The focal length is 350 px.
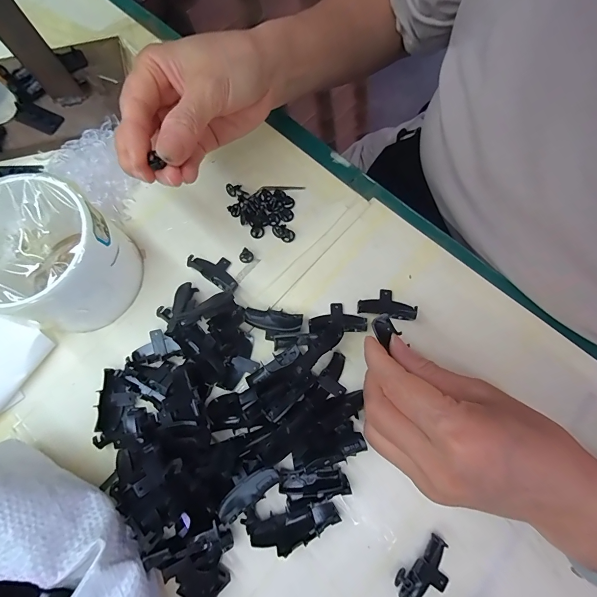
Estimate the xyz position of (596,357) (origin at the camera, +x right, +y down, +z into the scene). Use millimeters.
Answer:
(215, 42, 250)

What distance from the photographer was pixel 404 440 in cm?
17.8

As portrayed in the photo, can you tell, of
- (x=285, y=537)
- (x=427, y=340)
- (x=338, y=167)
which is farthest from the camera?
(x=338, y=167)

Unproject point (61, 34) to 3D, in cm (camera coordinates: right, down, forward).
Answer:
(-22.8, -25.4, 33.4)

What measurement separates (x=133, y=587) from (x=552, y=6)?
0.370m

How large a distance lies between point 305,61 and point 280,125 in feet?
0.174

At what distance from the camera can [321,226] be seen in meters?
0.277

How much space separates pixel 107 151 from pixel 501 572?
0.409 meters

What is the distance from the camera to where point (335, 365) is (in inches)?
9.65

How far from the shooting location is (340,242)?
275 mm

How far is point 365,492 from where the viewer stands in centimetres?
23.0

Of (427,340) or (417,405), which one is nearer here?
(417,405)

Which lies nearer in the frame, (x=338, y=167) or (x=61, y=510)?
(x=61, y=510)

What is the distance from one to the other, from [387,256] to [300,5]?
749 millimetres

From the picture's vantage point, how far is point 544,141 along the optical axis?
0.675 feet

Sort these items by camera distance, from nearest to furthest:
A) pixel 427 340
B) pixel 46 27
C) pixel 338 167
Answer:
pixel 427 340 < pixel 338 167 < pixel 46 27

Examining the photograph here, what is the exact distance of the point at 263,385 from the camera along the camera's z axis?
0.750ft

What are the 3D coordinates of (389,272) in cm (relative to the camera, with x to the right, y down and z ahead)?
(7.0, -2.0, 26.8)

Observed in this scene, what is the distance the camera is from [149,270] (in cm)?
27.2

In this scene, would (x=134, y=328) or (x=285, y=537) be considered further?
(x=134, y=328)

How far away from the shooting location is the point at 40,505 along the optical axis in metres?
0.168

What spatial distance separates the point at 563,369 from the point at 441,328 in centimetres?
9.0

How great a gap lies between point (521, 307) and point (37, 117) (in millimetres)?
419
